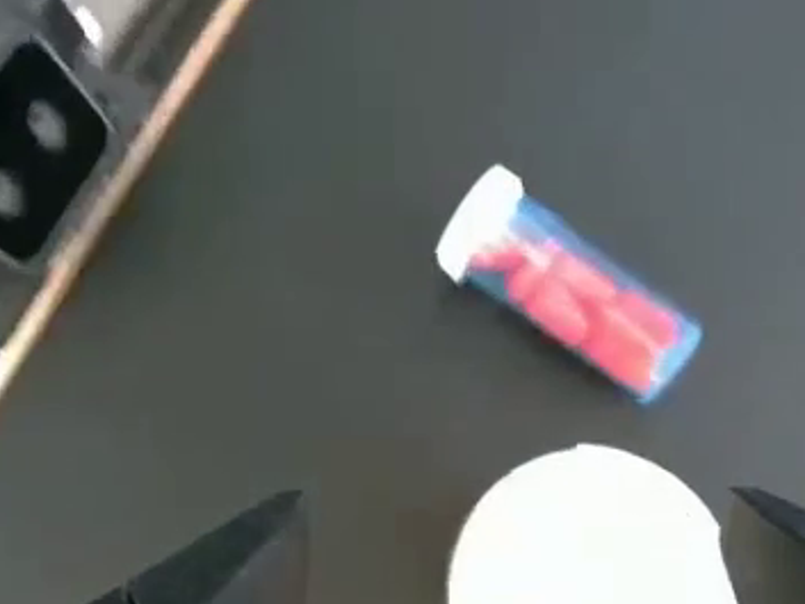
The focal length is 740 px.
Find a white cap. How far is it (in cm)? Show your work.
Position in the image: (480, 222)
Opposite edges: (443, 269), (514, 175)
Span in the image = √((514 − 443)² + (269 − 175)²) = 118 px
Real span ≈ 2.8 cm
Distance = focal length × real span / span in the image = 740 × 2.8 / 118 = 17.6 cm
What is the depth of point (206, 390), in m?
0.187
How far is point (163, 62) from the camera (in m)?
0.206
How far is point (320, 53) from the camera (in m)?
0.209
